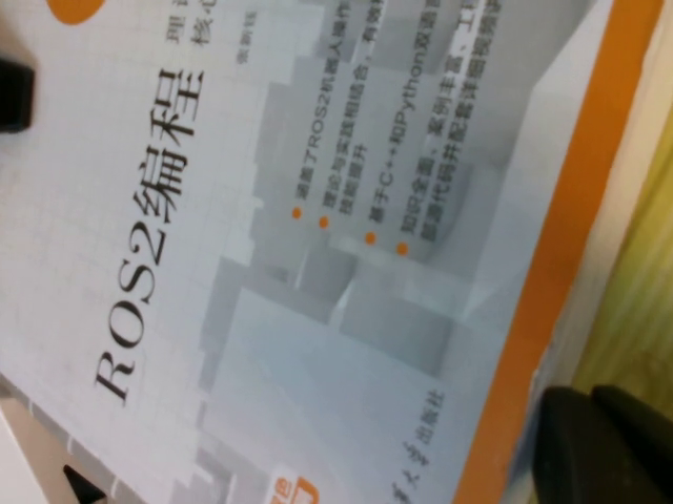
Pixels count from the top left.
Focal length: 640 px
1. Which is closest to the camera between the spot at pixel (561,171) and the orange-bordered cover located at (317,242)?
The spot at pixel (561,171)
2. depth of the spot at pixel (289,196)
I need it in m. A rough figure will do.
0.15 m
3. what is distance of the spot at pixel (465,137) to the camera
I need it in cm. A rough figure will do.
13 cm
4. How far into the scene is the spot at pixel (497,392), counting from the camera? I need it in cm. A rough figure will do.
13 cm
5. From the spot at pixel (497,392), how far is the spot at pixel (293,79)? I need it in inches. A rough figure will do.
3 in
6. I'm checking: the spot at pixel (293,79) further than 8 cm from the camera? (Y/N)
Y
